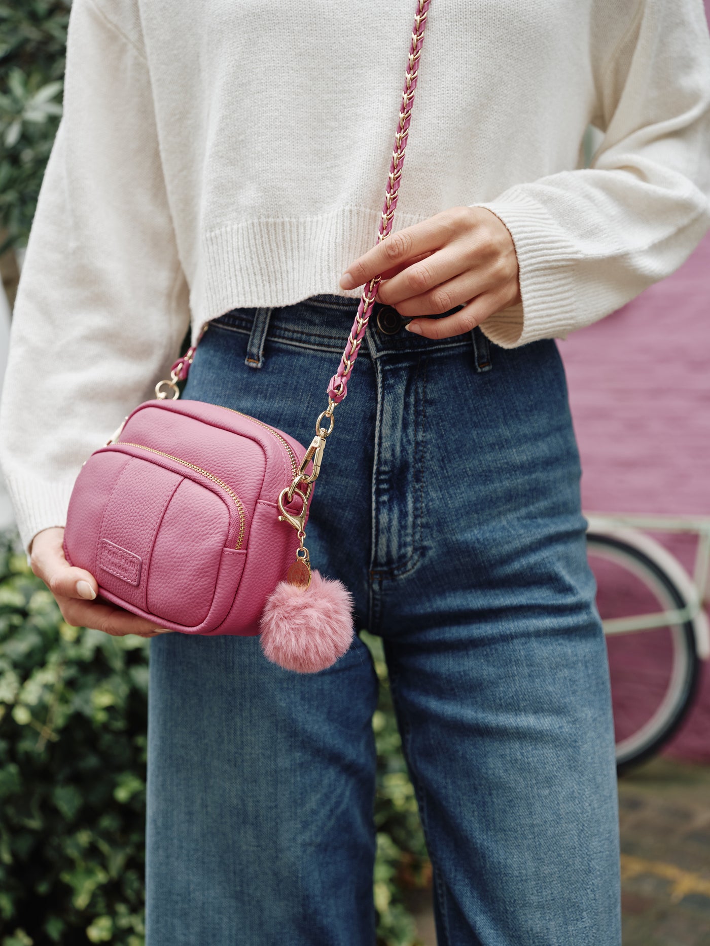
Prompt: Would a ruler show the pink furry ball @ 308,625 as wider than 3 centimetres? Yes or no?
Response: yes

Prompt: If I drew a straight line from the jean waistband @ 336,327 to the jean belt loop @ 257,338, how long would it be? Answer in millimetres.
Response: They're about 73 millimetres apart.

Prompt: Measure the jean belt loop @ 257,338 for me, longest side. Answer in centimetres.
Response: I make the jean belt loop @ 257,338 about 5 centimetres.

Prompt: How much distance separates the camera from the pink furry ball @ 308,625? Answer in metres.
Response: It's 0.94 metres away.

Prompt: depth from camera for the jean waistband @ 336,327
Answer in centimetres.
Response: Somewhere near 102 centimetres.

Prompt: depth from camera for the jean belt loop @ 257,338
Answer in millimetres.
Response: The depth is 1034 millimetres.

